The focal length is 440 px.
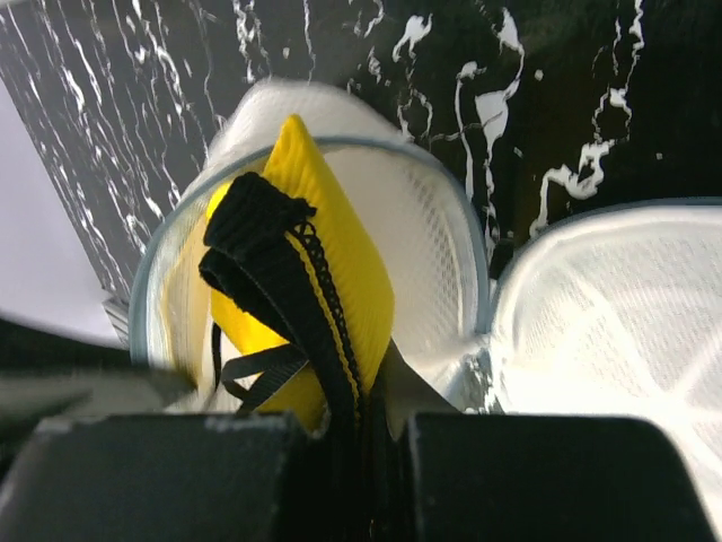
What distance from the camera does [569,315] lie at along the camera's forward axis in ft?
0.640

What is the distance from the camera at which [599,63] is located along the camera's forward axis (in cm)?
14.6

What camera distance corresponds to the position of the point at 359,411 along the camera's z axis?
9.1cm

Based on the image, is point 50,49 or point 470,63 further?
point 50,49

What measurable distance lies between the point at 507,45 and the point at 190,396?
0.608ft

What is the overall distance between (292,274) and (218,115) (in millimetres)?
249

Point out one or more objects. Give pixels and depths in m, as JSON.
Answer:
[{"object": "folded bra", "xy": [326, 226], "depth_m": 0.098}]

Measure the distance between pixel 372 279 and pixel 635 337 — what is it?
13.4 cm

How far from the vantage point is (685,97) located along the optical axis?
0.136 metres

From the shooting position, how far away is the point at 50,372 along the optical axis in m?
0.154

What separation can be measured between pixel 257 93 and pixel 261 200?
19.3 centimetres

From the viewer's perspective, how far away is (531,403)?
23.1 cm

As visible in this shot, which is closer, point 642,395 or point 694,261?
point 694,261

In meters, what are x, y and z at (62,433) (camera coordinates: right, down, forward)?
(-0.023, 0.012, 0.033)

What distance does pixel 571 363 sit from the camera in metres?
0.206

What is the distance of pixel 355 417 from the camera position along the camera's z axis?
0.089 meters

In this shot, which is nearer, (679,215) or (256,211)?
(256,211)

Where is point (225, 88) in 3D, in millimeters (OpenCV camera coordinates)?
(-90, -120, 281)
